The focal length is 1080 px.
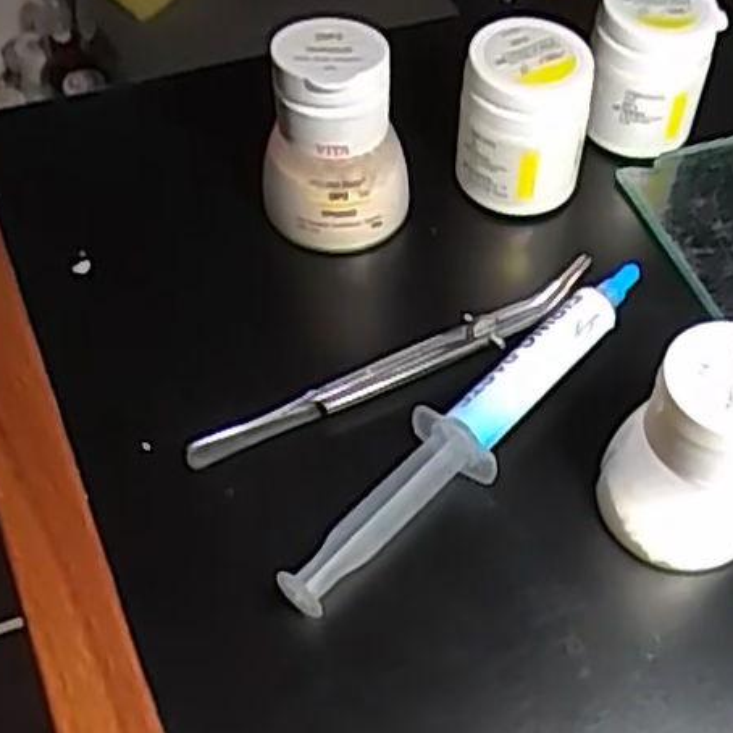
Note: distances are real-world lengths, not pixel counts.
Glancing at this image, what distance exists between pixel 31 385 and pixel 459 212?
15.9 cm

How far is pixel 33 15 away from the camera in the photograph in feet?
3.174

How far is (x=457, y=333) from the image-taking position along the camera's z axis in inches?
13.81

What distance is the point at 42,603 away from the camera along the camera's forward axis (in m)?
0.298

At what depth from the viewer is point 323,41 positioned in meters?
0.350

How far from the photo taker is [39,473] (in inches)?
12.73

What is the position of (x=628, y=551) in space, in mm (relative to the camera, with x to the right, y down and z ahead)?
(78, 55, 308)

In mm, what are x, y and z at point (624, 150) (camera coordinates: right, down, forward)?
(98, -81, 406)

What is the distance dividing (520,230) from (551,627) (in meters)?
0.154

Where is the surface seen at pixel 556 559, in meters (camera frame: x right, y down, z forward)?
(0.057, 0.058, 0.314)

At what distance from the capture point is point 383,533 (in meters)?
0.308

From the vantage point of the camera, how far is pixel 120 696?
284 millimetres

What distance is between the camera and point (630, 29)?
37.8 cm

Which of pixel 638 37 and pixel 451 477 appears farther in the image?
pixel 638 37

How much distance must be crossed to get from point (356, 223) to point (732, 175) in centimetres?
14.3

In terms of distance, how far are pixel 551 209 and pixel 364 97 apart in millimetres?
89

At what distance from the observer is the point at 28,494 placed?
320 millimetres

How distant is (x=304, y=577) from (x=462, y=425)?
67 millimetres

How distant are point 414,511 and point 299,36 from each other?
0.508ft
